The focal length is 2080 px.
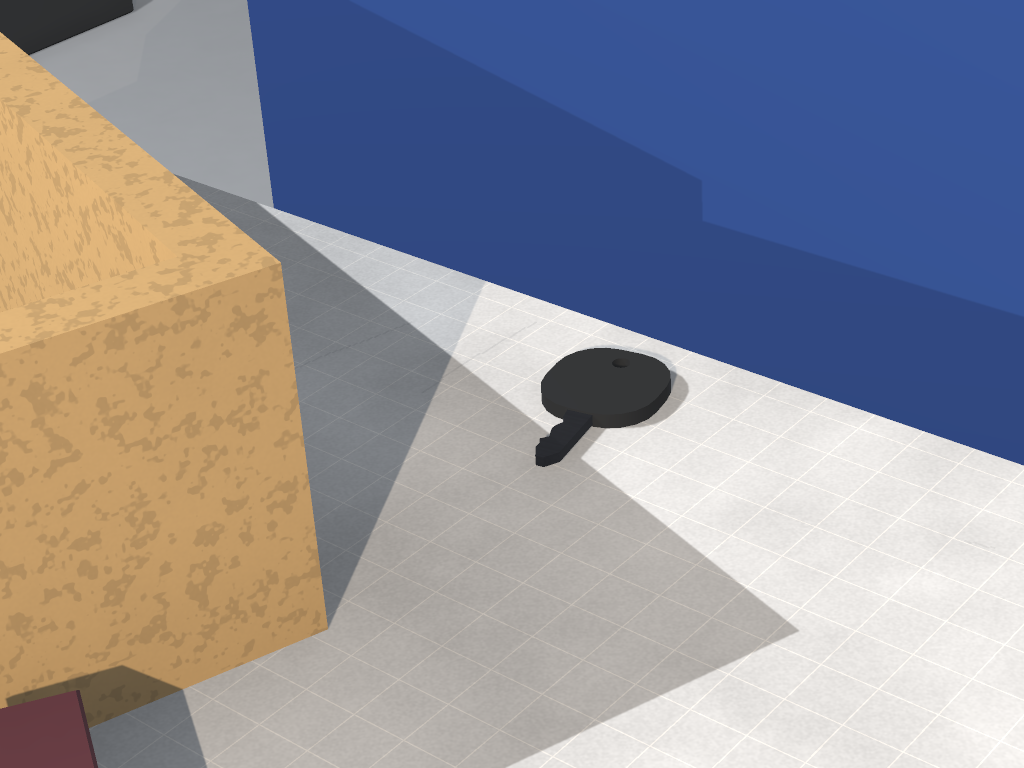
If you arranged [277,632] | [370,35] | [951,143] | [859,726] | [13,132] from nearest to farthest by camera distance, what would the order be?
1. [859,726]
2. [277,632]
3. [13,132]
4. [951,143]
5. [370,35]

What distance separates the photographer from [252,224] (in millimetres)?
521

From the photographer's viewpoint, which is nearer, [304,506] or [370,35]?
[304,506]

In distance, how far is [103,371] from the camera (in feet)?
1.081

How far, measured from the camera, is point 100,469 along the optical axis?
0.337 m

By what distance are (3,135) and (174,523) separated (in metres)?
0.105

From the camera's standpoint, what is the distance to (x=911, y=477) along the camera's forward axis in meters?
0.408

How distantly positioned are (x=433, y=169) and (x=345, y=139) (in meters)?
0.058

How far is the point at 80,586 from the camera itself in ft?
1.129

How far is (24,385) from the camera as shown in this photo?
32.3cm

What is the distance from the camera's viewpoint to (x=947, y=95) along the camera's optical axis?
2.591 feet

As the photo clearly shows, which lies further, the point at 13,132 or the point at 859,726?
the point at 13,132

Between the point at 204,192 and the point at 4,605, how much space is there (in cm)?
21.8

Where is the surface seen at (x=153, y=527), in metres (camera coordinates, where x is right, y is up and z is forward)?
(-0.060, -0.024, 0.347)

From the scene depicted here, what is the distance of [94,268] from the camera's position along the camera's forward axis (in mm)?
386

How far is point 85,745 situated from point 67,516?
38mm

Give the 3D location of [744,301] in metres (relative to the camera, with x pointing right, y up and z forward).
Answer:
(0.101, 0.036, 0.902)
